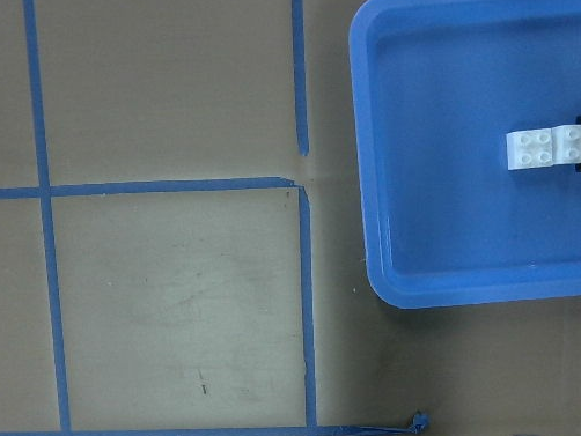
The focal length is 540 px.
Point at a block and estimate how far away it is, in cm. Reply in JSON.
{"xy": [529, 147], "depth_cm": 45.9}
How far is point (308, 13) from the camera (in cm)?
47.2
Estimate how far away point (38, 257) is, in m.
0.506
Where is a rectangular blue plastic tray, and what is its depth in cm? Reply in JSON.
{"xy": [460, 66], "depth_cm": 47.1}
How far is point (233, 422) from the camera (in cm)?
52.0
